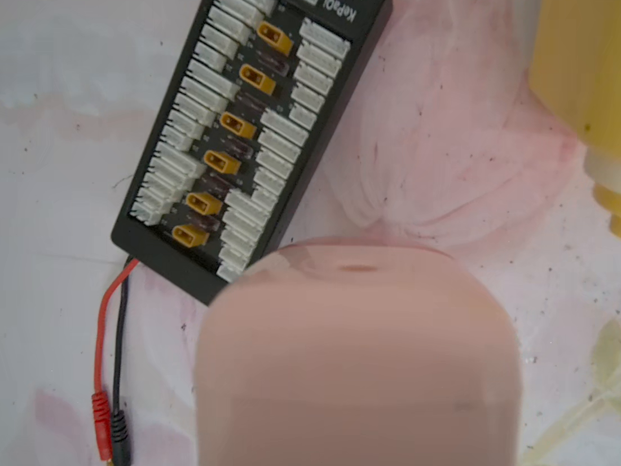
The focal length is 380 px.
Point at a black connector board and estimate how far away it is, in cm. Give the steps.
Location: (294, 11)
Opposite edges: (172, 78), (323, 151)
Span in pixels = sqrt((323 - 172)**2 + (151 - 78)**2) = 168 px
Actual span ~ 6.9 cm
Depth = focal length * actual span / span in pixels = 380 * 6.9 / 168 = 15.6 cm
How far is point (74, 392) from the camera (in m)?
0.209
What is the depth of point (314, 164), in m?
0.162
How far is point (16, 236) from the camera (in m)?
0.204
